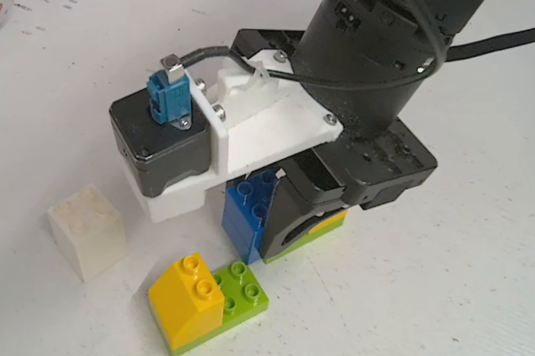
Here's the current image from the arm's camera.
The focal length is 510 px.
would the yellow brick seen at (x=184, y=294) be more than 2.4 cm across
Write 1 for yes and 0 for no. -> 1
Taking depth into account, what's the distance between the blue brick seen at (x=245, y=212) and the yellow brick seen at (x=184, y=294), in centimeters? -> 5.9 cm
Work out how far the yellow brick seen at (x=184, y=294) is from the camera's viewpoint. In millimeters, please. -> 264 mm
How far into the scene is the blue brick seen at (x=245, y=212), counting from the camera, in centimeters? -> 29.4 cm
